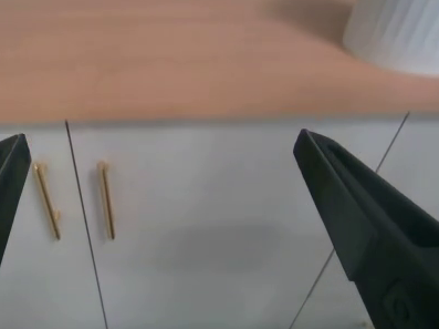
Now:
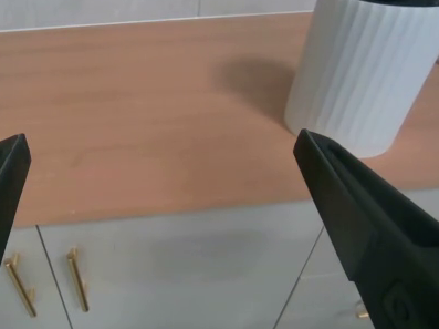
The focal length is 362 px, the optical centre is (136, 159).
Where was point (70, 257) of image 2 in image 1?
[101, 170]
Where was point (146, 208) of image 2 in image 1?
[186, 108]
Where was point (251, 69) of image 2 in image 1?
[303, 5]
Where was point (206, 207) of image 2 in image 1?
[252, 111]
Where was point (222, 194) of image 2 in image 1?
[272, 100]
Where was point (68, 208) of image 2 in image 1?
[101, 104]
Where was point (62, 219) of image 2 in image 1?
[94, 113]
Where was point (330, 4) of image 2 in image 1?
out of view
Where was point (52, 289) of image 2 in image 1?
[78, 211]
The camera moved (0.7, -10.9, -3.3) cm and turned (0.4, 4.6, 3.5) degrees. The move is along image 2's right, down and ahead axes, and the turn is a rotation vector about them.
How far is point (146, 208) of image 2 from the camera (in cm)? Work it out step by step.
Match in image 1: (186, 108)
Lens distortion: small
Without the rotation = (186, 108) rotated by (-0.4, -4.6, -3.5) degrees = (154, 109)
Disparity in y = 109 - 208 = -99 px
Pixels from centre = 109 - 159 = -50 px
Depth = (focal length * move down - pixels from centre * move ahead) / disparity = (362 * (-10.9) - (-50) * (-3.3)) / (-99) = (-3945.8 - 165) / (-99) = -4110.8 / (-99) = 41.5 cm
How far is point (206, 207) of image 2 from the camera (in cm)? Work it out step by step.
Match in image 1: (252, 111)
Lens distortion: small
Without the rotation = (252, 111) rotated by (-0.4, -4.6, -3.5) degrees = (218, 109)
Disparity in y = 109 - 207 = -98 px
Pixels from centre = 109 - 159 = -50 px
Depth = (focal length * move down - pixels from centre * move ahead) / disparity = (362 * (-10.9) - (-50) * (-3.3)) / (-98) = (-3945.8 - 165) / (-98) = -4110.8 / (-98) = 41.9 cm
